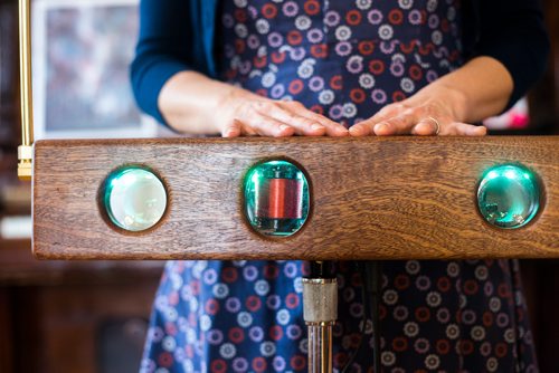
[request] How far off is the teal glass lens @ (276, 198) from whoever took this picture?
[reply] 1.26 metres
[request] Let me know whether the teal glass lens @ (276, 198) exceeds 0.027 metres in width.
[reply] Yes
